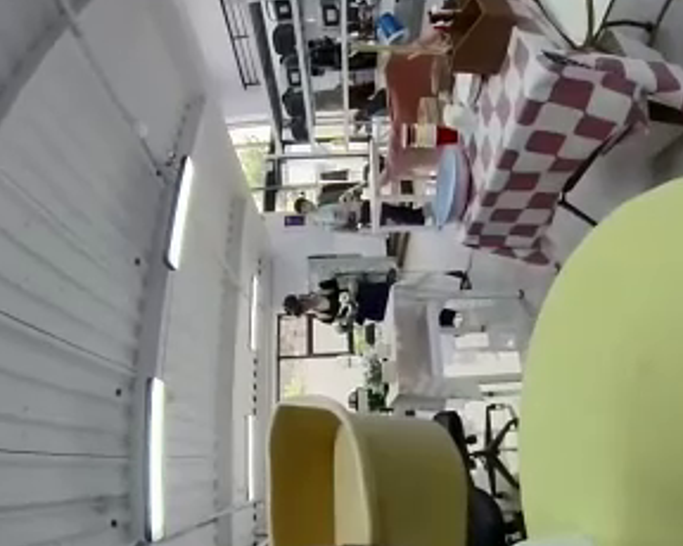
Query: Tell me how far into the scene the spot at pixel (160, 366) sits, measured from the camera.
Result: 3.073 metres from the camera.
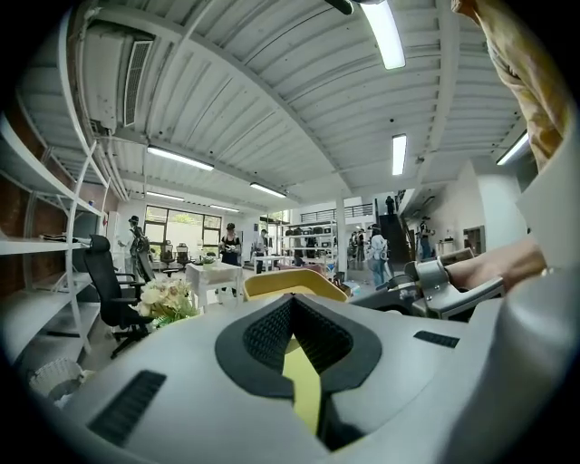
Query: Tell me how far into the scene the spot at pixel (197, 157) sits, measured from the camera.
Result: 2.381 metres from the camera.
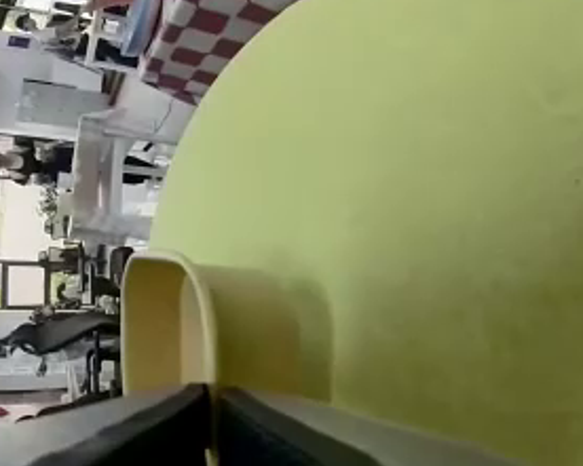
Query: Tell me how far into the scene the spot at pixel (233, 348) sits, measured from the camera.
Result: 0.113 metres from the camera.
